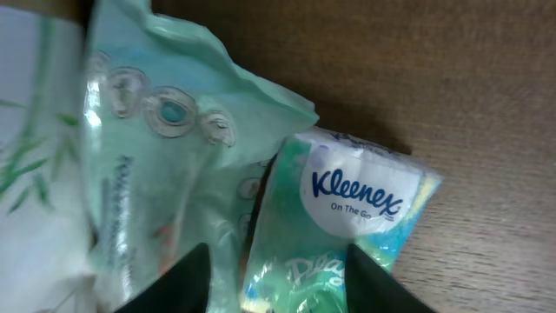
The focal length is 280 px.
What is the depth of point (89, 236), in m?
0.134
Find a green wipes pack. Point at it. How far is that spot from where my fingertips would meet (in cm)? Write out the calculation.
Where the fingertips would meet: pixel (275, 259), depth ≈ 9.5 cm
Green wipes pack: pixel (350, 190), depth ≈ 8.8 cm
Ahead = object depth - fingertip depth = 8.8 - 9.5 = -0.7 cm
Right of the fingertips ≈ 2.4 cm
Down from the fingertips ≈ -2.4 cm
Distance = √(ahead² + right² + down²) = √((-0.7)² + 2.4² + (-2.4)²) = 3.5 cm
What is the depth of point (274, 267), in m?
0.097
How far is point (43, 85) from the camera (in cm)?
9.1
